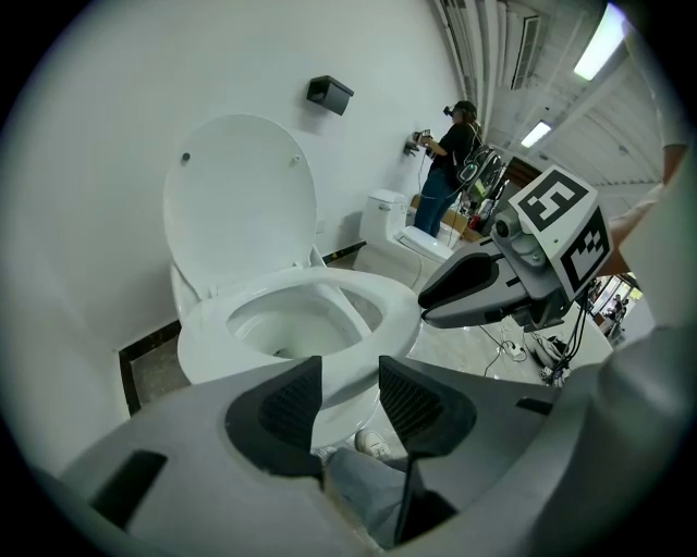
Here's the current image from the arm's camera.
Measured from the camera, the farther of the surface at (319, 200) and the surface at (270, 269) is the surface at (319, 200).
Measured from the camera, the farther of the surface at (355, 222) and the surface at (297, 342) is the surface at (355, 222).
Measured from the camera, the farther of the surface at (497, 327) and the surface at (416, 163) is the surface at (416, 163).
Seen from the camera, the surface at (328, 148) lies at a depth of 28.9 in.
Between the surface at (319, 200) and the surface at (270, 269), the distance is 25.4 in.
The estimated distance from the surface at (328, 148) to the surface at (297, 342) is 36.5 in.
